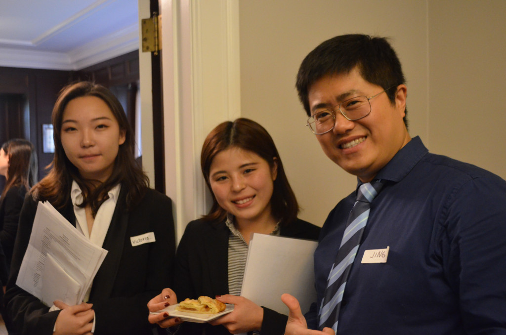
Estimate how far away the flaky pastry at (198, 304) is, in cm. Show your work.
Edges: (178, 304), (226, 307)
Physical size ≈ 14.8 cm
Size in the image = √((226 - 178)² + (307 - 304)²) = 48 px
Focal length ≈ 450 px
Distance = focal length · physical size / size in the image = 450 · 14.8 / 48 = 138.8 cm
